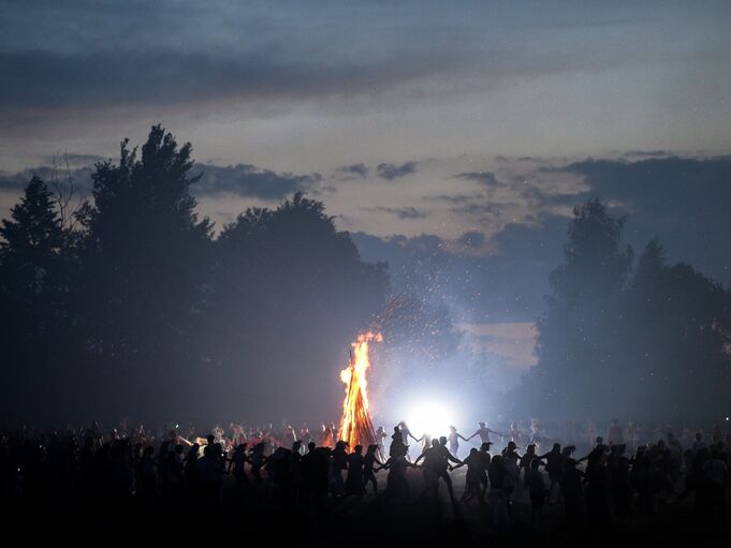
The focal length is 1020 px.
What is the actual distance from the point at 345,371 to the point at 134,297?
3561 centimetres

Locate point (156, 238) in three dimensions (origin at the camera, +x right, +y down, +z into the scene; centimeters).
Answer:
(-1593, -270, 7751)

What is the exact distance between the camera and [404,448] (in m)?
29.2

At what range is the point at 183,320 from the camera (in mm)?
78991

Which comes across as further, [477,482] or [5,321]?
[5,321]

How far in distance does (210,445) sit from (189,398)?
2073 inches

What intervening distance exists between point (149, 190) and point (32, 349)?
16.5 meters

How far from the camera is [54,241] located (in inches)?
3038

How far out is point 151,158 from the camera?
7990cm

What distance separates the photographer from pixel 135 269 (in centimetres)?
7665

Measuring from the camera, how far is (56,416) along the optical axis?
68571 mm

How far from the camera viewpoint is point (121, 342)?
245 feet

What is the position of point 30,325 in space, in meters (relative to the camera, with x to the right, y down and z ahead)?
(-23.10, 3.56, 70.35)

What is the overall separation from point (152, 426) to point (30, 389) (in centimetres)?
932

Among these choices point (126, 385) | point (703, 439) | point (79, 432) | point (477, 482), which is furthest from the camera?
point (126, 385)

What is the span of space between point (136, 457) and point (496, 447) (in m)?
47.3

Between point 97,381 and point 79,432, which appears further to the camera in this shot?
point 97,381

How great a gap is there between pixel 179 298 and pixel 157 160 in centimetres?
1110

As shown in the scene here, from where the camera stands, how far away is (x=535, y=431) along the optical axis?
214ft

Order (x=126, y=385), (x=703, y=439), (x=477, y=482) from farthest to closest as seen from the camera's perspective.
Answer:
1. (x=126, y=385)
2. (x=703, y=439)
3. (x=477, y=482)

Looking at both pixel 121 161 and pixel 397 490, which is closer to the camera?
pixel 397 490

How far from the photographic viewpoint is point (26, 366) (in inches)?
2676

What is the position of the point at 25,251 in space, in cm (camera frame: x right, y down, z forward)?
(-2509, -166, 7519)
